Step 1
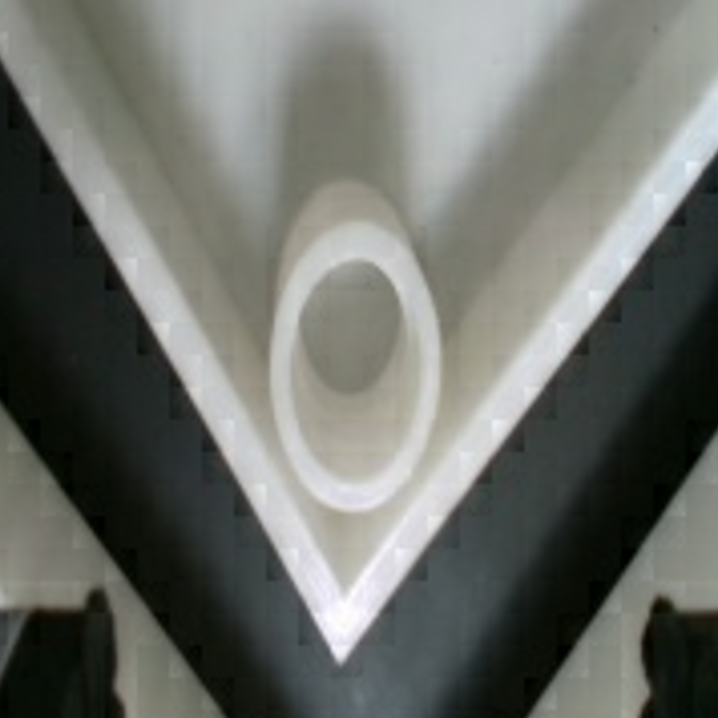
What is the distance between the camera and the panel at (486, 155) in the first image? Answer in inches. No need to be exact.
6 inches.

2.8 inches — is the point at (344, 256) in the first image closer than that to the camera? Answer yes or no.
No.

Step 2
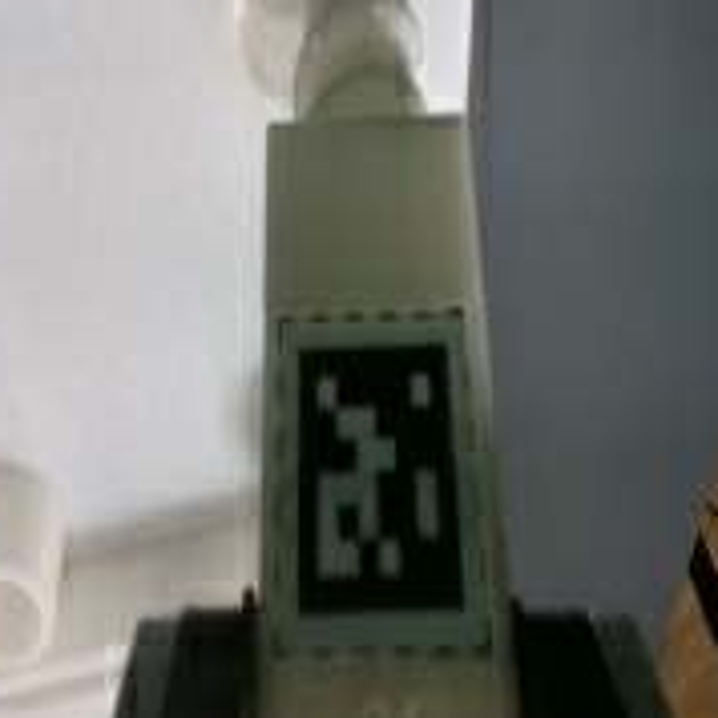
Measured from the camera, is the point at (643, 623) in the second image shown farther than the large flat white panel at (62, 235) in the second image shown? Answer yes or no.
Yes.

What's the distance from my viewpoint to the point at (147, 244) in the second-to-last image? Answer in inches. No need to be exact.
4 inches.

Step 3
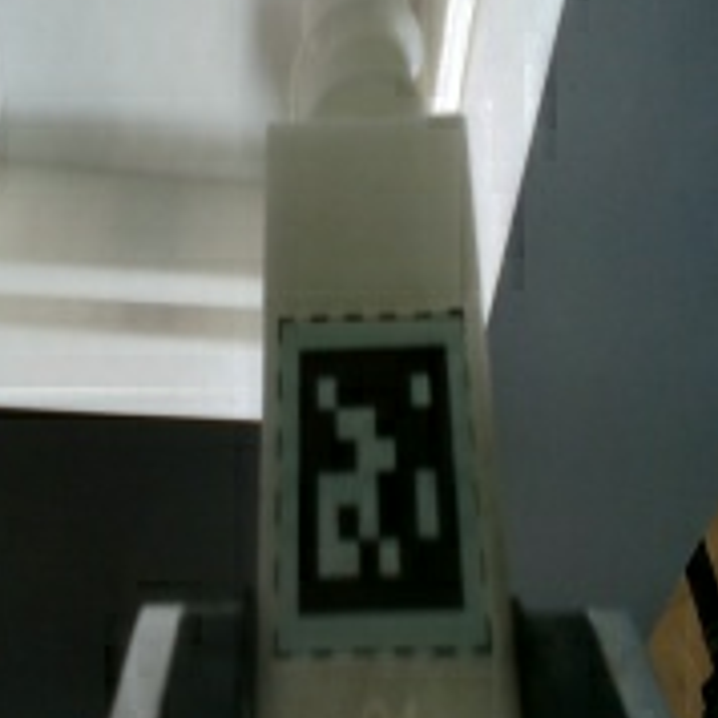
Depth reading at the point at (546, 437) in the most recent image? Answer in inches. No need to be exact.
11 inches.

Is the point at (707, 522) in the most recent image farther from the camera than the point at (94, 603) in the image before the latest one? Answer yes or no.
Yes.

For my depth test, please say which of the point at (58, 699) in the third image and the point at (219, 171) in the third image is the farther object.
The point at (58, 699) in the third image.

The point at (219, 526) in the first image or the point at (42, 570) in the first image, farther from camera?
The point at (219, 526) in the first image.

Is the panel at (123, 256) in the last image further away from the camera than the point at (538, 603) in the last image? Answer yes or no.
No.

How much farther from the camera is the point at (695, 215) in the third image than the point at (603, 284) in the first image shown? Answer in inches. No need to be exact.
4 inches.

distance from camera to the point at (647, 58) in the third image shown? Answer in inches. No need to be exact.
8 inches.

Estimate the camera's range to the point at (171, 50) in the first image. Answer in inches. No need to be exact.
5 inches.

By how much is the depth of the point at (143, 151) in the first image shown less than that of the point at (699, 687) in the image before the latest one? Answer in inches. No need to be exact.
48 inches.

